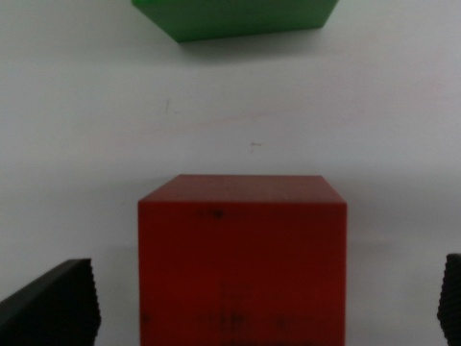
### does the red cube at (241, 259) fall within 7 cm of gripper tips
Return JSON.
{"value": true}

